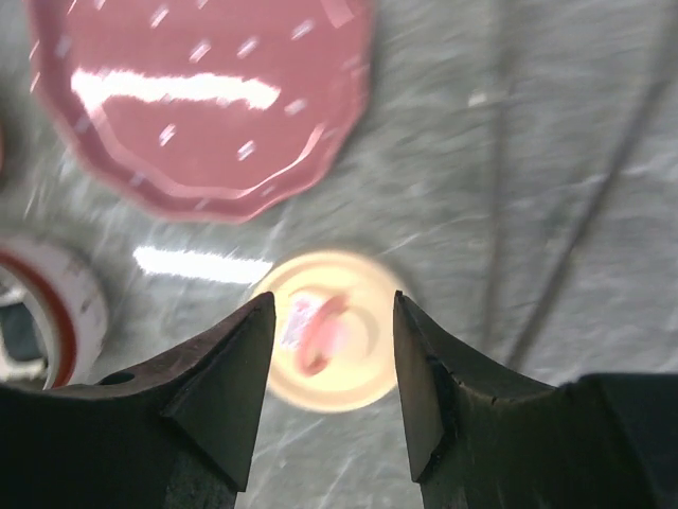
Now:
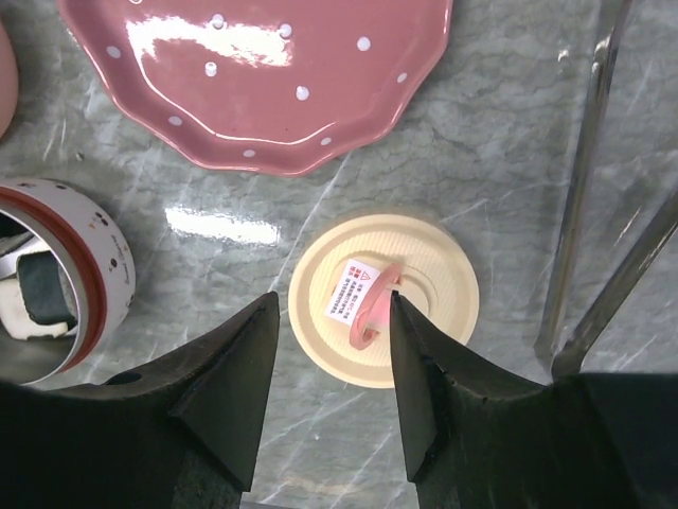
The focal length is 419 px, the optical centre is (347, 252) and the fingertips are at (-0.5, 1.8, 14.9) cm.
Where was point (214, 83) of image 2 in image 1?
[172, 144]
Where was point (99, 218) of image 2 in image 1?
[72, 268]
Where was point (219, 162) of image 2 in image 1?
[180, 212]
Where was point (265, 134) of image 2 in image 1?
[218, 186]
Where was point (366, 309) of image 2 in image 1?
[315, 339]
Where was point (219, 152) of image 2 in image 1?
[180, 203]
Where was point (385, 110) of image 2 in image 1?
[318, 161]
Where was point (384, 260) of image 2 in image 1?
[328, 293]
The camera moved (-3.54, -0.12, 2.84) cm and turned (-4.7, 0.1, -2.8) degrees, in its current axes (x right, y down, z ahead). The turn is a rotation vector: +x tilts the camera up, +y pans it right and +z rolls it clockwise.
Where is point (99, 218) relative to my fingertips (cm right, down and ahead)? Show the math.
In image 1: (72, 268)
Lens distortion: small
Without the rotation = (72, 268) rotated by (4.7, -0.1, 2.8) degrees = (71, 220)
Disparity in x = 71 − 99 = -28 px
Pixels from centre = 71 − 347 = -276 px
Depth = (focal length × move right − pixels from centre × move ahead) ÷ disparity = (419 × (-3.54) − (-276) × 2.84) ÷ (-28) = (-1483.26 − (-783.84)) ÷ (-28) = -699.42 ÷ (-28) = 25.0 cm
Right of the camera ≈ -15.0 cm
Down from the camera ≈ -2.0 cm
From the fingertips = (right, down, depth) − fingertips = (-15.0, -2.0, 25.0) − (-0.5, 1.8, 14.9) = (-14.5, -3.8, 10.1) cm
Between the fingers? no
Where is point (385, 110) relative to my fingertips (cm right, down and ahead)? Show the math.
In image 1: (318, 161)
Lens distortion: small
Without the rotation = (318, 161) rotated by (4.7, -0.1, 2.8) degrees = (322, 123)
Disparity in x = 322 − 385 = -63 px
Pixels from centre = 322 − 347 = -25 px
Depth = (focal length × move right − pixels from centre × move ahead) ÷ disparity = (419 × (-3.54) − (-25) × 2.84) ÷ (-63) = (-1483.26 − (-71)) ÷ (-63) = -1412.26 ÷ (-63) = 22.4 cm
Right of the camera = (x − centre x) × depth ÷ focal length = (385 − 347) × 22.4 ÷ 419 = 2.0 cm
Down from the camera = (y − centre y) × depth ÷ focal length = (110 − 252) × 22.4 ÷ 419 = -7.6 cm
From the fingertips = (right, down, depth) − fingertips = (2.0, -7.6, 22.4) − (-0.5, 1.8, 14.9) = (2.5, -9.4, 7.5) cm
Between the fingers? no
